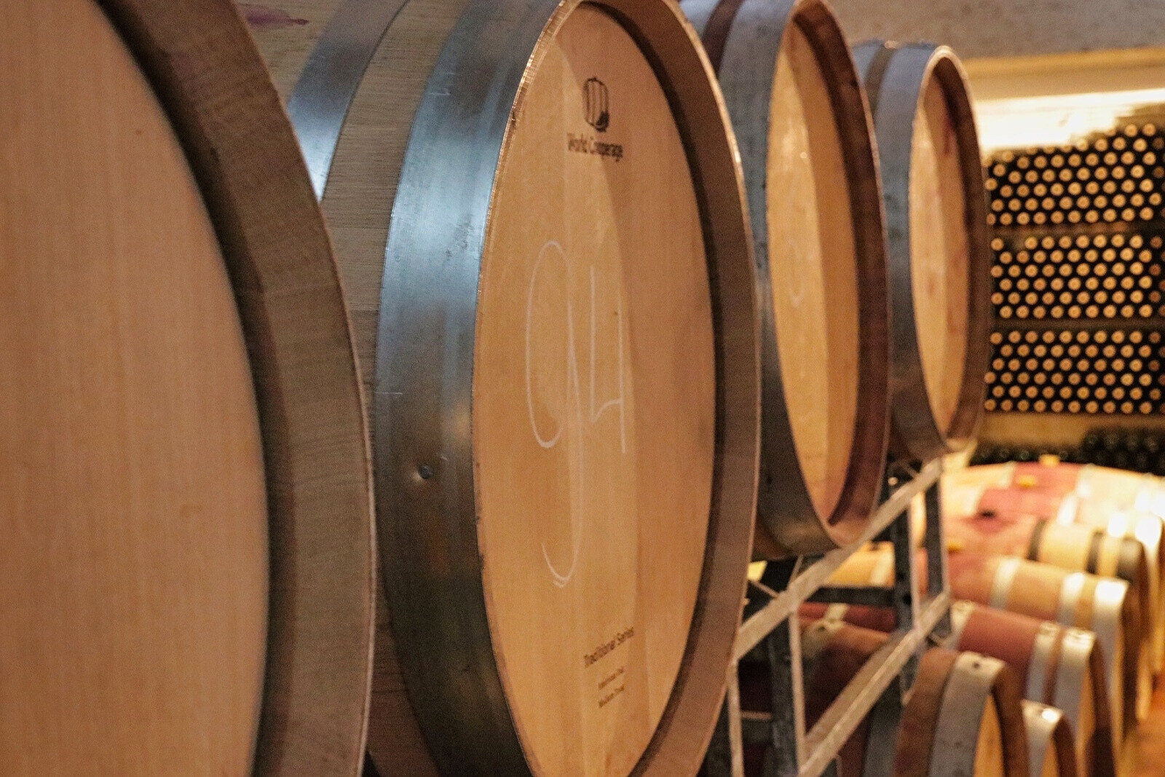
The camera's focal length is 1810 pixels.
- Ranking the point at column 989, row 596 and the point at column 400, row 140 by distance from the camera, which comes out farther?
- the point at column 989, row 596
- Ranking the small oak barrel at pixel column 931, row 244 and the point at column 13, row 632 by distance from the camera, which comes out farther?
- the small oak barrel at pixel column 931, row 244
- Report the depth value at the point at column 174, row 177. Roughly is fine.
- 1.1 m
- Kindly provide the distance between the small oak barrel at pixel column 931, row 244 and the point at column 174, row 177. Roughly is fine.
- 1.6 m
